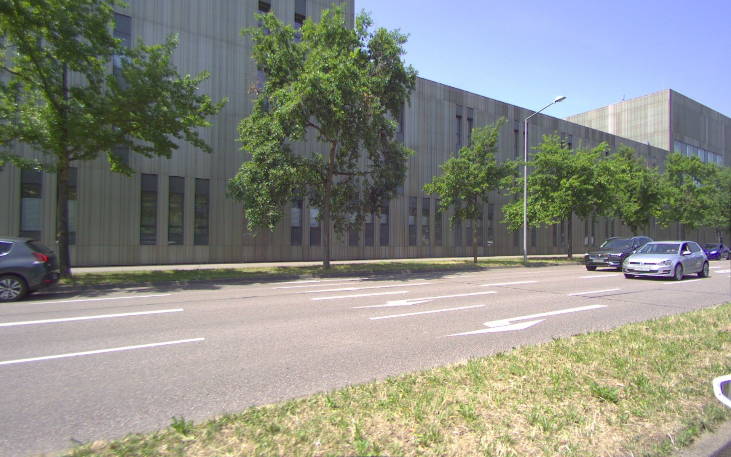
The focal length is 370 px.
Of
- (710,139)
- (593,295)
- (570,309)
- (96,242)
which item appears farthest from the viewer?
(710,139)

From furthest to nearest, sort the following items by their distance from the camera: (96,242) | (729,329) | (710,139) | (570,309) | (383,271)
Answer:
(710,139) → (96,242) → (383,271) → (570,309) → (729,329)

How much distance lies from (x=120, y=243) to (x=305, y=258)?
10.0m

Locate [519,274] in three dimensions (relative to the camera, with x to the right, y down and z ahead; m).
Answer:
(6.22, 1.69, 15.42)

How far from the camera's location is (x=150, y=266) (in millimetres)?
16976

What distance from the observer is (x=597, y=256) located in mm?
19849

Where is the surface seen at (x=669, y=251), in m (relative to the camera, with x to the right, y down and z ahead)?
(11.60, 0.77, 14.43)

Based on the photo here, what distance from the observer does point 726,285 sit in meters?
11.2

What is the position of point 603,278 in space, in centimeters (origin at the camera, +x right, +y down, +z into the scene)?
(834, 162, 1330)

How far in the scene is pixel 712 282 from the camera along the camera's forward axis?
12004 mm

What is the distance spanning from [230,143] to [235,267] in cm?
827

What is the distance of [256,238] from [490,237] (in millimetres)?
20758

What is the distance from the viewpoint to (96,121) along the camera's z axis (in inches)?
507

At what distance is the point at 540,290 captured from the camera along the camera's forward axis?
10.1 m

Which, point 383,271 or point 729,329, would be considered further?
point 383,271

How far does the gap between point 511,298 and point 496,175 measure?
15.5 metres

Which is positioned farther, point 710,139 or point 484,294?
point 710,139

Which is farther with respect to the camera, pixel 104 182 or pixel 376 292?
pixel 104 182

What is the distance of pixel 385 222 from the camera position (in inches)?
1093

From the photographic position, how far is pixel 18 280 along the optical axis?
9.34 metres

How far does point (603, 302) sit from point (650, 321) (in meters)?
2.93

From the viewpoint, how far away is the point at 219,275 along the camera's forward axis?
1411 centimetres

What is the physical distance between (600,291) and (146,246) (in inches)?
809
